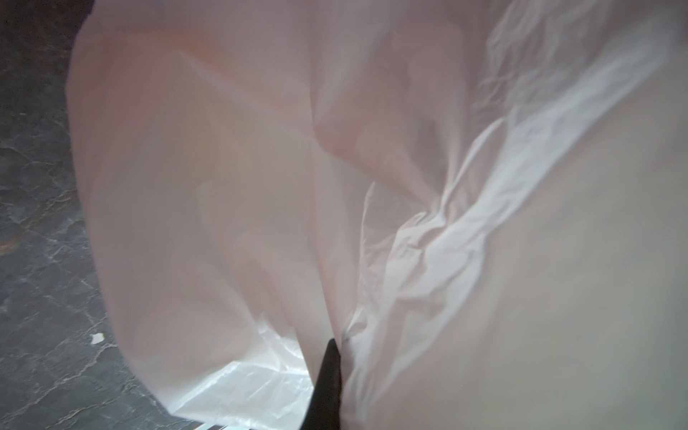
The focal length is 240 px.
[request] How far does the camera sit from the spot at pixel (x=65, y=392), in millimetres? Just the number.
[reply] 177
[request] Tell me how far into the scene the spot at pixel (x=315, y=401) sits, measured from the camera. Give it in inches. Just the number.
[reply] 2.5
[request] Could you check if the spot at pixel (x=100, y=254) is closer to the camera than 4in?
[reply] no
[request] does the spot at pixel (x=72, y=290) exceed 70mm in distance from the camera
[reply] yes
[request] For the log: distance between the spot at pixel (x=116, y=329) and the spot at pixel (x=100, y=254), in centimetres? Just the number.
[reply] 5.1
